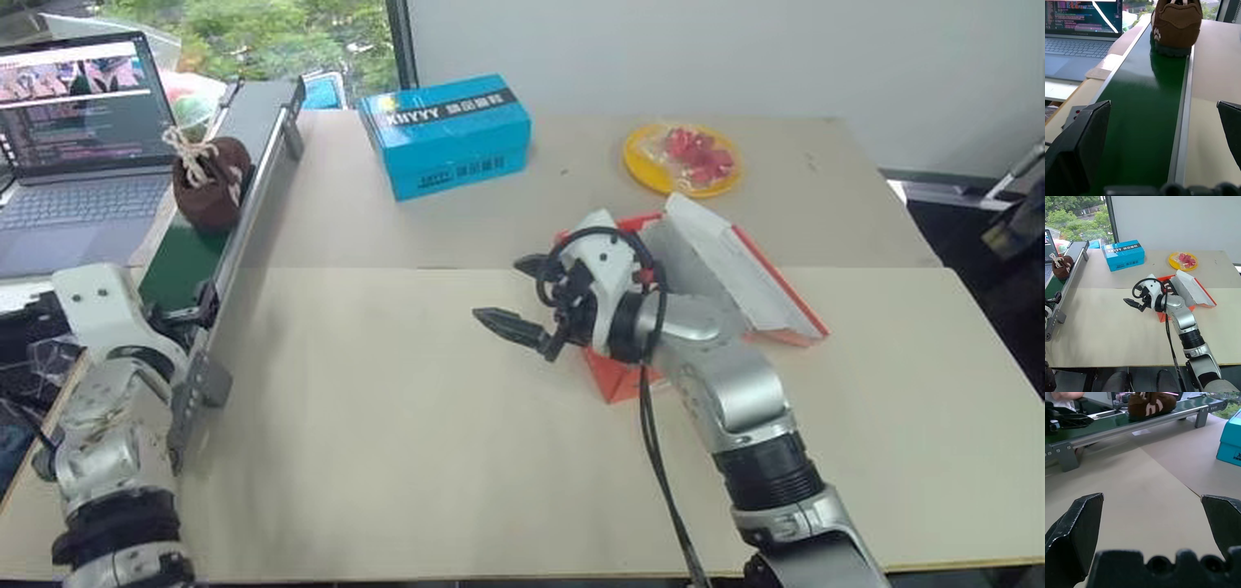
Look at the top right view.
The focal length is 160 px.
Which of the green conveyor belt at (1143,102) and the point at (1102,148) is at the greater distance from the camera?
The green conveyor belt at (1143,102).

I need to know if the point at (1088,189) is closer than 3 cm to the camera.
No.

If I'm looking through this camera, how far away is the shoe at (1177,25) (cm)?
18.4 cm.

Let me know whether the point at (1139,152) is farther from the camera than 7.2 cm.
Yes.

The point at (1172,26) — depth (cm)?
18.6 cm.

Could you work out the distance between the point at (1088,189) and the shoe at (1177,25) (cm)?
18.0 cm.

